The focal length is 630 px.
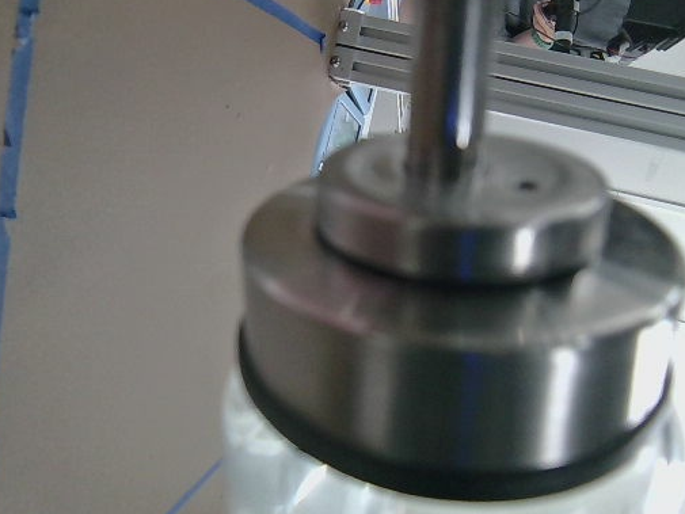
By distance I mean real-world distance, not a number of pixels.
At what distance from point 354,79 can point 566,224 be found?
401mm

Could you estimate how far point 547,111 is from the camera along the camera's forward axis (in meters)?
0.55

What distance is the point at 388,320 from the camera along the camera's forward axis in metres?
0.19

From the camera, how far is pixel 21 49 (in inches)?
9.42

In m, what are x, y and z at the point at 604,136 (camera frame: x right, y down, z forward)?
(0.227, -0.105, 0.538)

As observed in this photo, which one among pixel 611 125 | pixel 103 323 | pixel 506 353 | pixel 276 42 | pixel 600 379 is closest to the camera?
pixel 506 353

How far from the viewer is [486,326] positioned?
0.634 ft

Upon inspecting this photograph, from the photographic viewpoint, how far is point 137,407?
0.41 meters

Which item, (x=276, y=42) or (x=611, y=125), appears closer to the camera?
(x=276, y=42)

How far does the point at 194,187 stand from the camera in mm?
406

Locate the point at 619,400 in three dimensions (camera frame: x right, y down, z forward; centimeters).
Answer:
(10.6, 5.5, 24.1)

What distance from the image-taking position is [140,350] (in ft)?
1.29

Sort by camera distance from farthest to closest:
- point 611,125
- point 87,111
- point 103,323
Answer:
point 611,125 > point 103,323 > point 87,111

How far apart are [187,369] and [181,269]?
95 mm

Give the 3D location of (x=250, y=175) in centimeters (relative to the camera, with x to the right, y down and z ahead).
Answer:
(-7.2, -6.4, 49.0)

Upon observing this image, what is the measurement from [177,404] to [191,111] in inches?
8.73

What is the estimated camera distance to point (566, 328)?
20.3 centimetres

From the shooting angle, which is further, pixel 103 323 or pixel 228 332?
pixel 228 332

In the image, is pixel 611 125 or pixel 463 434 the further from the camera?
pixel 611 125

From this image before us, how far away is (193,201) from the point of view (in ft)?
1.34

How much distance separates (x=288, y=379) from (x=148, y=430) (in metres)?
0.26

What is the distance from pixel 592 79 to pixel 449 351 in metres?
0.43

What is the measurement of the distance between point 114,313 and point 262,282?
0.17 metres
